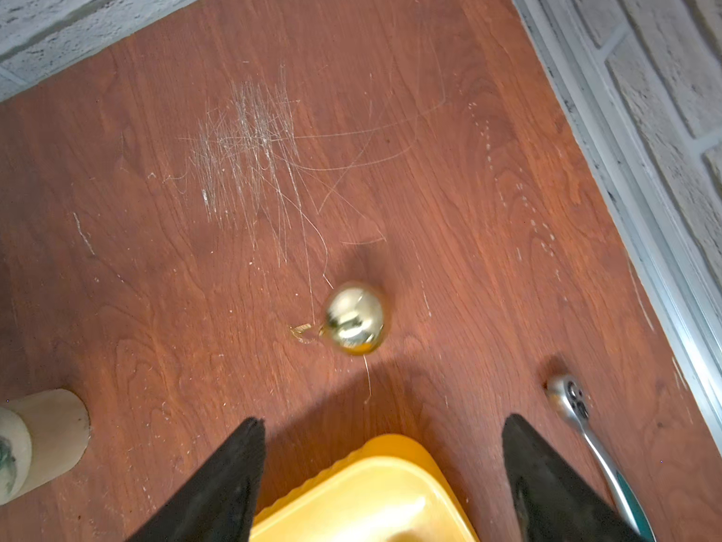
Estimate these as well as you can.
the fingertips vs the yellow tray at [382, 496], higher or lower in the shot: higher
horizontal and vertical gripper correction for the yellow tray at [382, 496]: 0.1 inches left, 8.2 inches down
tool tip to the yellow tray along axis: 3.8 inches
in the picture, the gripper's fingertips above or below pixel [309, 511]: above
